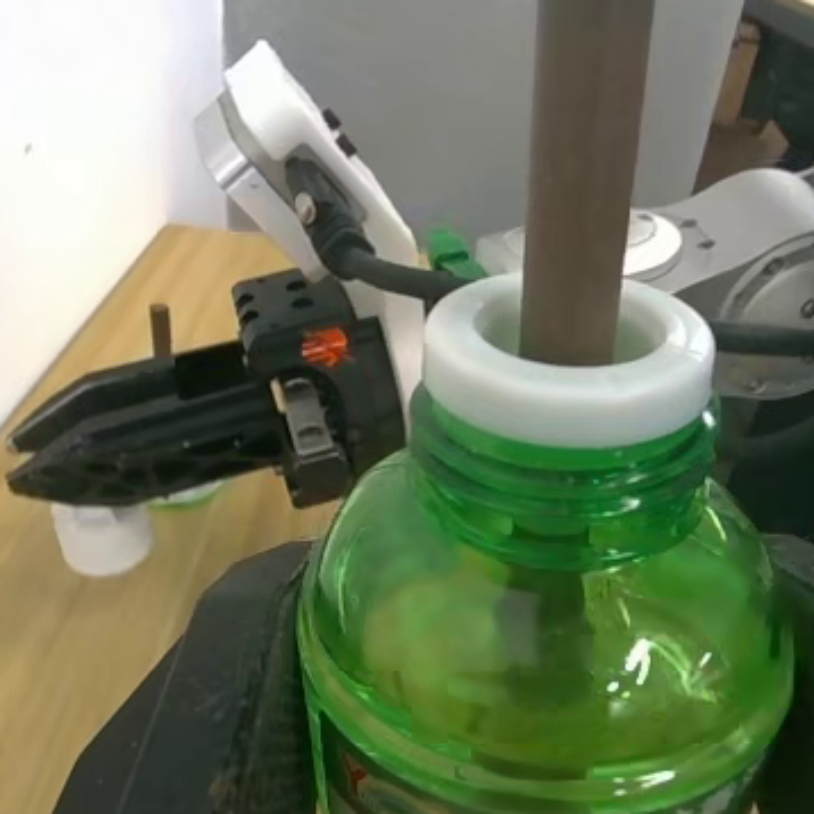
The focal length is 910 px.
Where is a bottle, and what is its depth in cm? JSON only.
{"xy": [546, 646], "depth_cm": 6.6}
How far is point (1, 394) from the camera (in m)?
0.367
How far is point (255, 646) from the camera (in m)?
0.069
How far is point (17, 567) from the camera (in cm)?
31.5
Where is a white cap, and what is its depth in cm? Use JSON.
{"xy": [101, 540], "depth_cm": 27.4}
